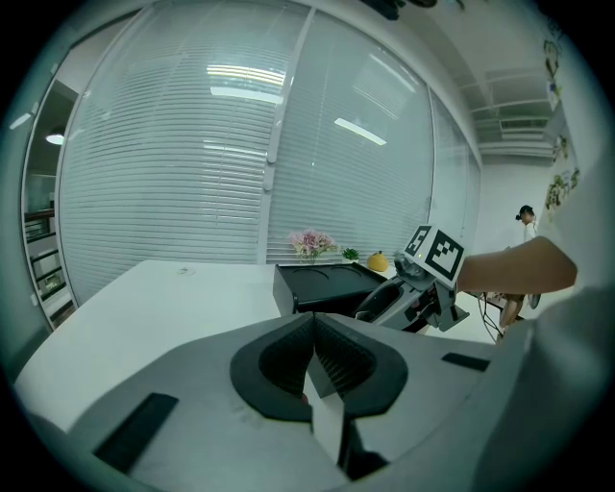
Do you think the spot at pixel 363,210 or the spot at pixel 315,251 is closer to the camera?
the spot at pixel 315,251
Depth estimate for the spot at pixel 236,192, please. No need to be exact.
44 cm
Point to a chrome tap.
not in frame
What's the straight distance from the spot at pixel 249,245 over to the container at 323,283? No need to be exact.
33 cm
